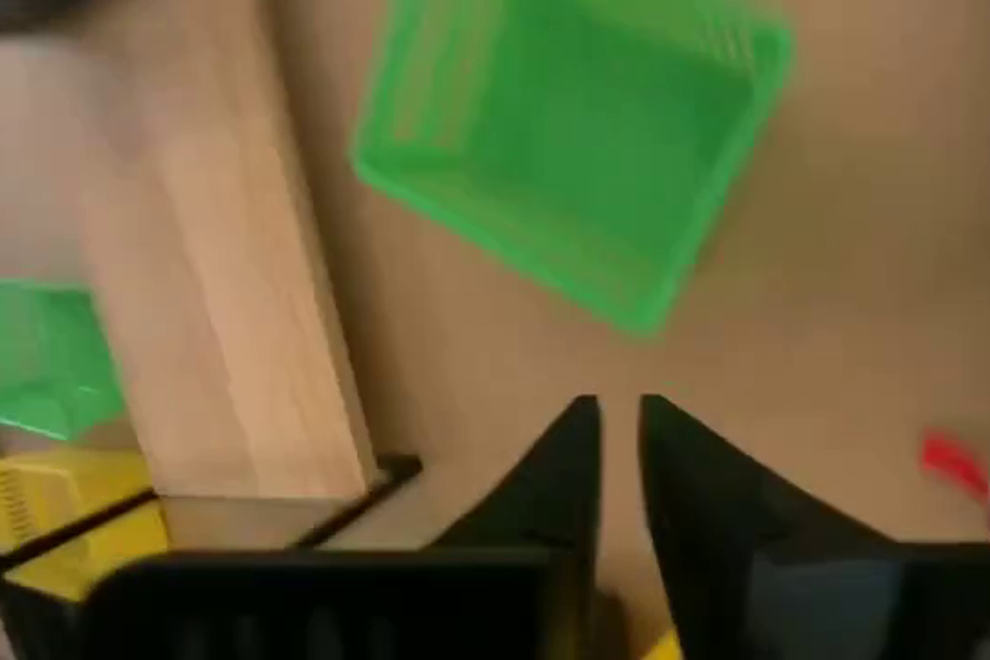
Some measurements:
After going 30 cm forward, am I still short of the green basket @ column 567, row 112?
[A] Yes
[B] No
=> [B]
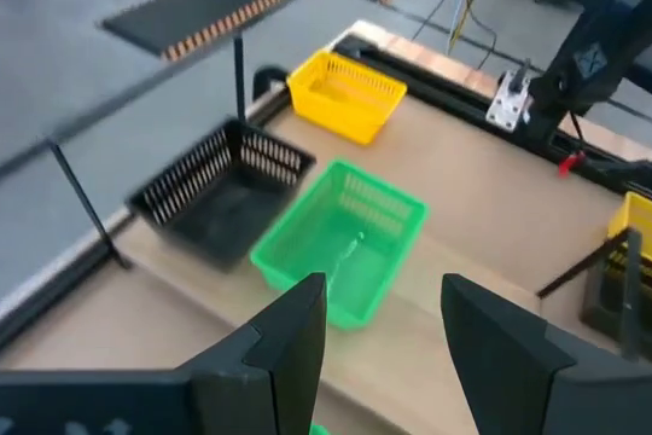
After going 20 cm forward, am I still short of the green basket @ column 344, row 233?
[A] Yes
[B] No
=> [A]
